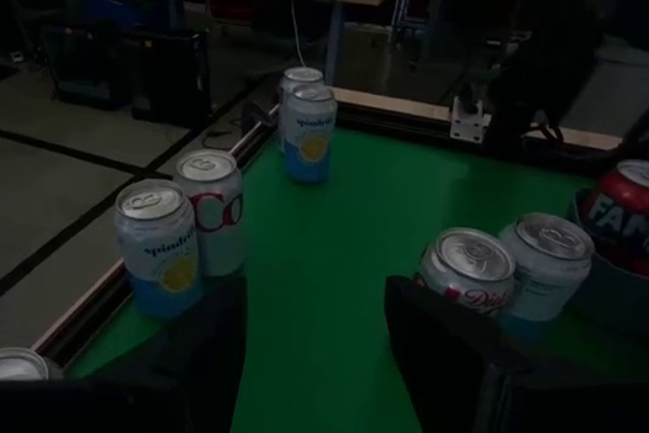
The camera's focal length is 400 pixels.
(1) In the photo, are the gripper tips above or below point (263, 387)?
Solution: The gripper tips appear above point (263, 387) in the photo.
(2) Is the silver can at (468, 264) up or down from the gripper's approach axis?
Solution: In the gripper frame, the vertical direction toward the silver can at (468, 264) is down.
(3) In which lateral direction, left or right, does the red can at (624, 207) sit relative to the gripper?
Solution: Relative to my fingers, the red can at (624, 207) is on my right.
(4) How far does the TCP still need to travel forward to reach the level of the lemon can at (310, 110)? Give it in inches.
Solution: In the pointing direction, the distance still to close between the jaws and the lemon can at (310, 110) is 16.6 inches.
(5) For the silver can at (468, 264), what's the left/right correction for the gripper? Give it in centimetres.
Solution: In the left-right direction, the silver can at (468, 264) is displaced from the claw by 12.2 centimetres right.
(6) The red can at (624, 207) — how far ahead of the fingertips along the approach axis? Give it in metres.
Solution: In the gripper's forward direction, the gap from the tips to the red can at (624, 207) measures 0.256 metres.
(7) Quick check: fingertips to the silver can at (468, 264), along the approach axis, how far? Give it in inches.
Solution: Depth-wise, along the approach, the silver can at (468, 264) lies in front of the fingers by 6.0 inches.
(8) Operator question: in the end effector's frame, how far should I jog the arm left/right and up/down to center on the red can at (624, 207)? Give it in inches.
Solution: To line the gripper up with the red can at (624, 207) in its own frame, it should move 12.3 inches right and 2.1 inches down.
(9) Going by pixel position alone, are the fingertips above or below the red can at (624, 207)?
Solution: In the image, the fingertips are below the red can at (624, 207).
